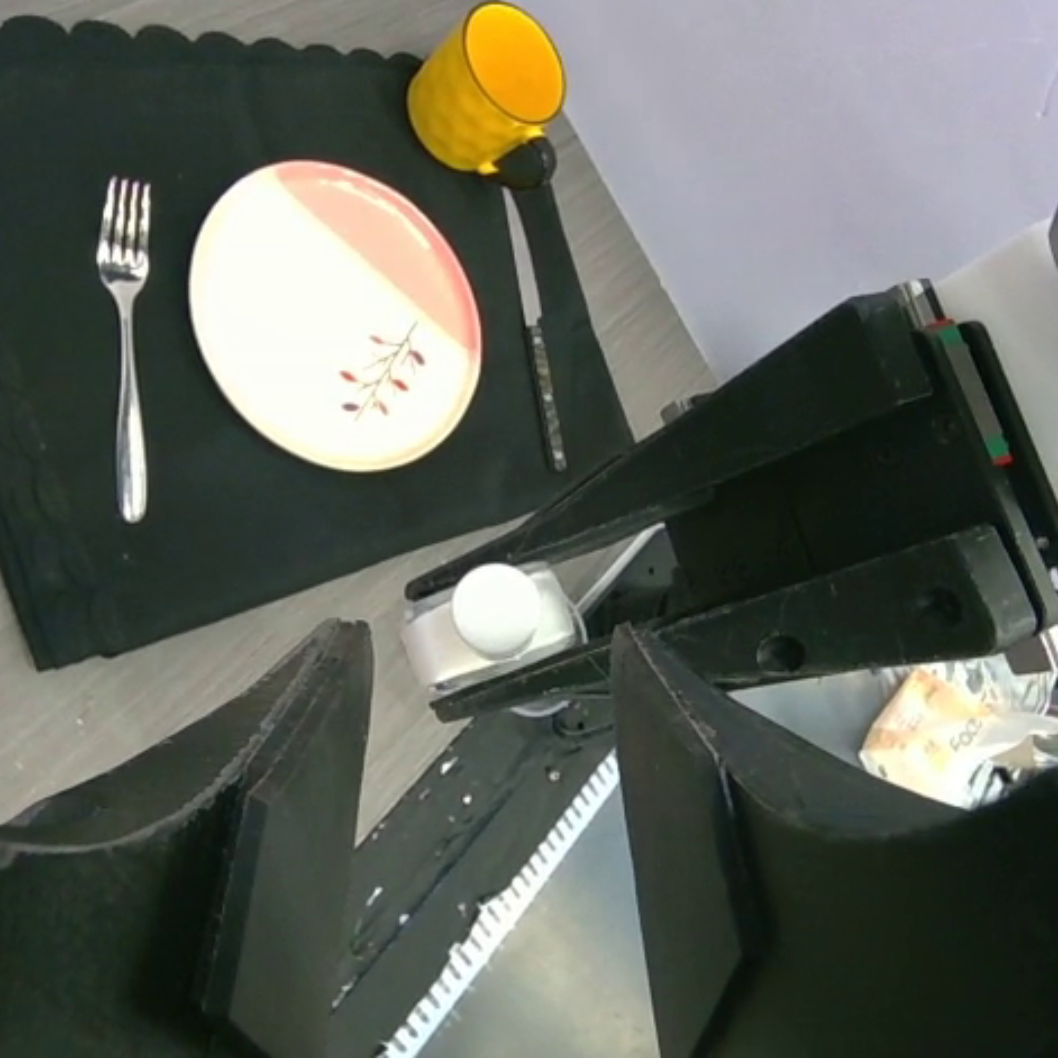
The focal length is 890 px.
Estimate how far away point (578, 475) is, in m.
0.692
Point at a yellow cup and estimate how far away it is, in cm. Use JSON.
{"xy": [488, 81], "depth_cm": 60.4}
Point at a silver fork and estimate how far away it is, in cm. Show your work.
Location: (126, 351)
Edges: (123, 178), (123, 517)
Span in pixels = 517 - 178 = 339 px
Actual span ≈ 20.1 cm
Depth = focal length × actual span / span in pixels = 890 × 20.1 / 339 = 52.8 cm
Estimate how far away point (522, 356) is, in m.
0.679
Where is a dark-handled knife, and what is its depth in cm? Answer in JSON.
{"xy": [537, 340], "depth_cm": 68.6}
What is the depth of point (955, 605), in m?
0.158
